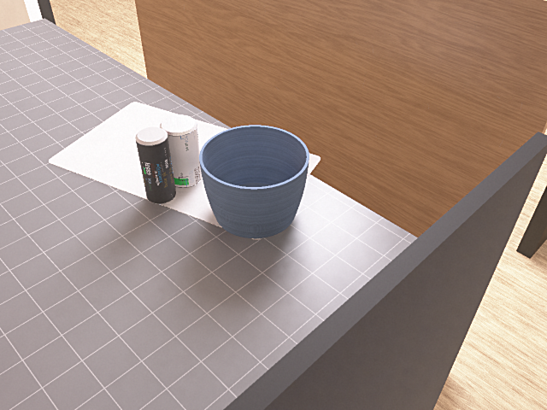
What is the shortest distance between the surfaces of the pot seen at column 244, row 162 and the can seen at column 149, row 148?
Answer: About 60 millimeters.
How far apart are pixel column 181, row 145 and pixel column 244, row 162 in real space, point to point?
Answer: About 118 millimeters.
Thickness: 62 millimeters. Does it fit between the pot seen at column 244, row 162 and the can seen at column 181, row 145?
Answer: No.
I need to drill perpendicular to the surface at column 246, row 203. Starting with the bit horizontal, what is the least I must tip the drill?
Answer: About 4°.
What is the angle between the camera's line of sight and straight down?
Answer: About 49°.
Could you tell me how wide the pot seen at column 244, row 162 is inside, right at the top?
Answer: About 170 millimeters.
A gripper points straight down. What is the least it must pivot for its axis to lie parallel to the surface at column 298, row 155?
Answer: About 3°.
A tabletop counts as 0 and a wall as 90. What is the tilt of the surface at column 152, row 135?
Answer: About 0°.
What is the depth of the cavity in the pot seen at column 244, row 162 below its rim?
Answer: About 113 millimeters.
